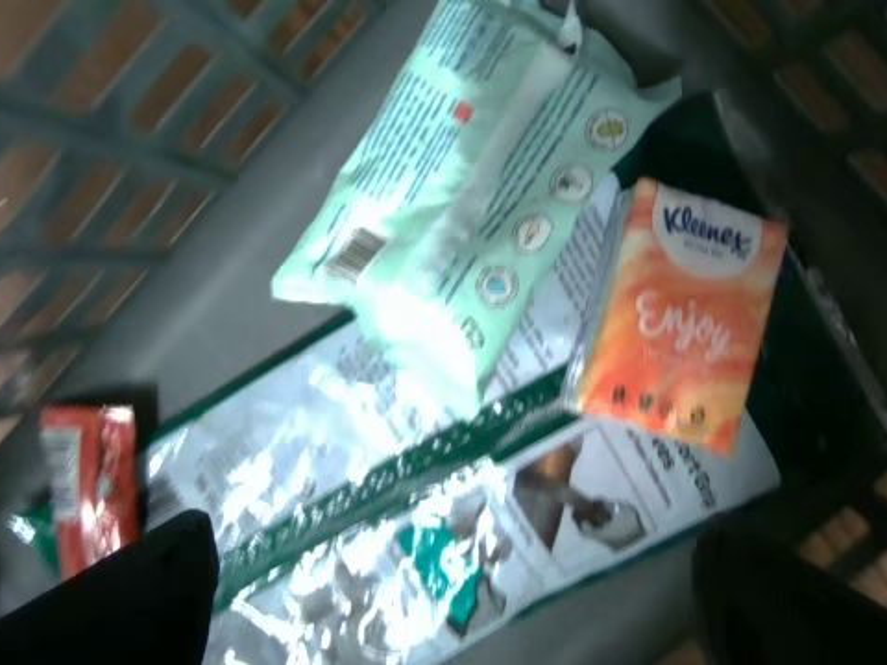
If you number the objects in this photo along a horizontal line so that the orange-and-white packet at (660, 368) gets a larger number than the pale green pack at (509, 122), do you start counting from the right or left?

left

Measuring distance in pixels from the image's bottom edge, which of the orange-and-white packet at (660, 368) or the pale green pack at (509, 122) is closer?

the orange-and-white packet

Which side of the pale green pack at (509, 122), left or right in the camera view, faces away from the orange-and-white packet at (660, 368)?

left

